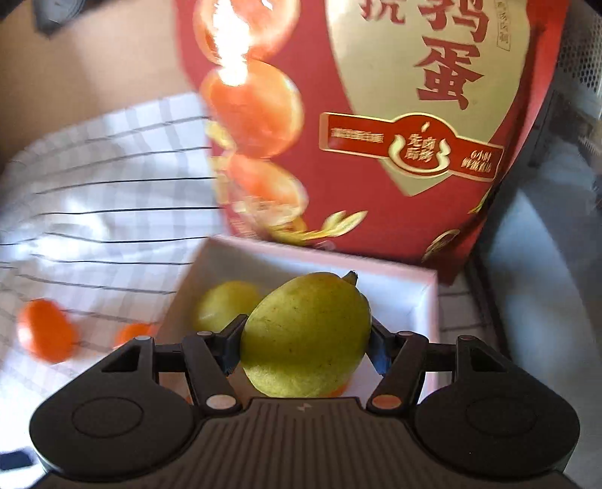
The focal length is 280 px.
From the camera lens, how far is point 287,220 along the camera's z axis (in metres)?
0.221

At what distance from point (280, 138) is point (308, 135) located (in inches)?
0.77

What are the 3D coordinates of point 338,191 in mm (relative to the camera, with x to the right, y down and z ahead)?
(24, -42, 188)

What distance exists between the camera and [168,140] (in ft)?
0.915

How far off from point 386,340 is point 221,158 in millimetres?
197

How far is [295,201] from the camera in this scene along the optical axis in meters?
0.205

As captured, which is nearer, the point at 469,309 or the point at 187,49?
the point at 187,49

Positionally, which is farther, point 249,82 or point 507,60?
point 249,82

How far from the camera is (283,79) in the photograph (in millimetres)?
143

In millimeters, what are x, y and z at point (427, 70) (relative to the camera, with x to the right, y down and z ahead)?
(66, -97, 116)

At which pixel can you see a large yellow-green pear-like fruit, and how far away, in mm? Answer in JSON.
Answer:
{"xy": [306, 334], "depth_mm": 98}

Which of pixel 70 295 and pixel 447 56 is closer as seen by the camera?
pixel 447 56

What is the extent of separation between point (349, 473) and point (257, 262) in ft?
0.679

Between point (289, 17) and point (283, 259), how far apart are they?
17.7 cm

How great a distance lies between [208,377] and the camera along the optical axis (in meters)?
0.065

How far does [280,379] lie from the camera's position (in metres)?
0.098

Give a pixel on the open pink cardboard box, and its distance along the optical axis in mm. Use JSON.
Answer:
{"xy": [427, 297], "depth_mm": 203}

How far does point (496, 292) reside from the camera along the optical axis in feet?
0.712

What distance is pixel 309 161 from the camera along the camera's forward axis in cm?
17.7
